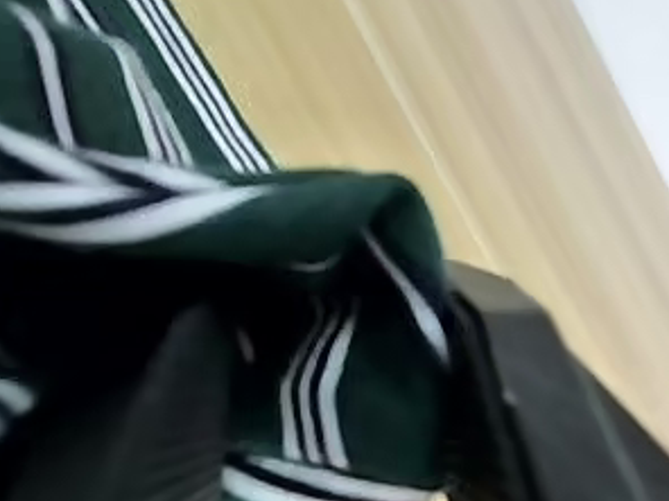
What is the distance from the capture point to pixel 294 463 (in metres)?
0.09

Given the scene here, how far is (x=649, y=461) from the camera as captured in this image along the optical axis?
6.9cm

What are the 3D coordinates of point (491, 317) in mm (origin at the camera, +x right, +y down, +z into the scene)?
(17, 7, 79)

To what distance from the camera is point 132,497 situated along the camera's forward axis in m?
0.06

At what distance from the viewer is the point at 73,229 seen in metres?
0.08

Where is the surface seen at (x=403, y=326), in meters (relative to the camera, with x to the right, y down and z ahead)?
(0.008, 0.009, 0.082)

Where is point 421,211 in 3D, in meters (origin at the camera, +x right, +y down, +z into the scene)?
(0.011, -0.005, 0.087)

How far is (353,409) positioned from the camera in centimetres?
8.5

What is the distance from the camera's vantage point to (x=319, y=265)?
0.08 m

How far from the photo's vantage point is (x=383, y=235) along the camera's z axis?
8.4 cm

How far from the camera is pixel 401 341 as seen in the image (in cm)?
8.2

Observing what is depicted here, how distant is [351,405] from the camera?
0.09 meters
